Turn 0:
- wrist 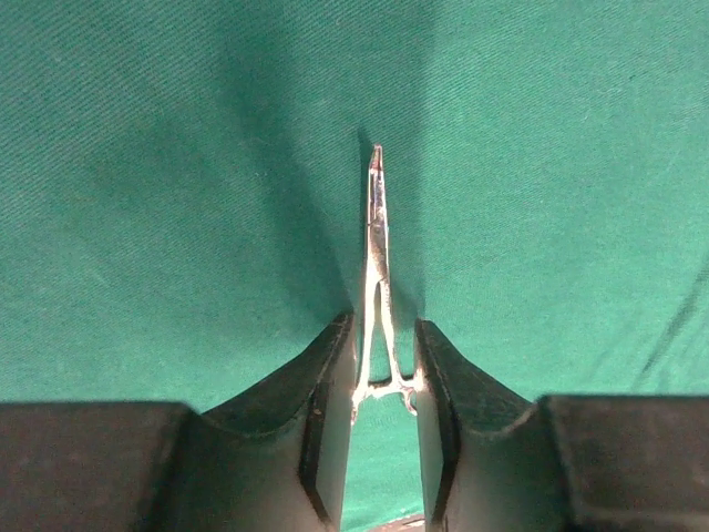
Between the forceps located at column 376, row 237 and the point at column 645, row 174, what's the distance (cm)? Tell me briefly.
It's about 7.9 cm.

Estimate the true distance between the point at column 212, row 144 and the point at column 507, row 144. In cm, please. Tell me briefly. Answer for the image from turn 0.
6.9 cm or so.

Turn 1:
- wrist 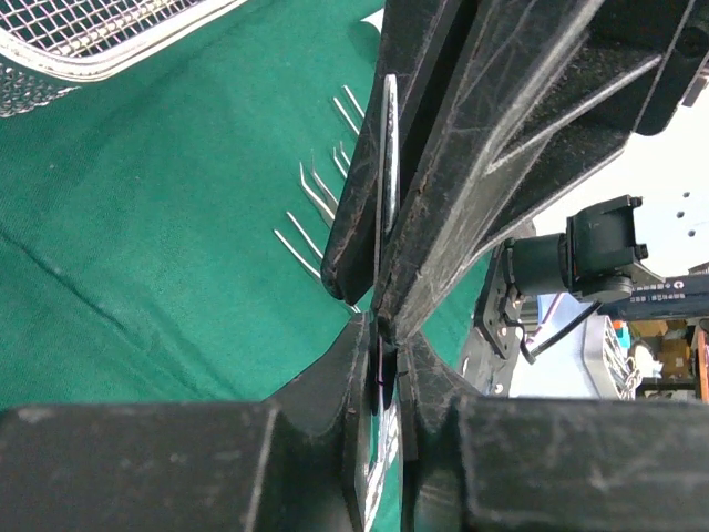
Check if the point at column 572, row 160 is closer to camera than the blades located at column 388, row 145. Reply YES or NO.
NO.

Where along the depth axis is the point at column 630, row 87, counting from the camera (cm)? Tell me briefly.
The depth is 10.0 cm.

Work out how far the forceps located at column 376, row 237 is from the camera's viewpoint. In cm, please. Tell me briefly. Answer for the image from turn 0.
Approximately 12.6 cm.

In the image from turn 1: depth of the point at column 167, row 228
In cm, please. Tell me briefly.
Somewhere near 22.3 cm.

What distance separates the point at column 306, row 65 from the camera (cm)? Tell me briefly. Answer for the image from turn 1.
About 30.9 cm from the camera.

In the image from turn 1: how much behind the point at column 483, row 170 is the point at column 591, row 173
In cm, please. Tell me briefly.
2.7 cm.

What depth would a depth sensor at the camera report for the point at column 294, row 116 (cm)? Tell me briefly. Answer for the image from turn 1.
It's 29.5 cm away.

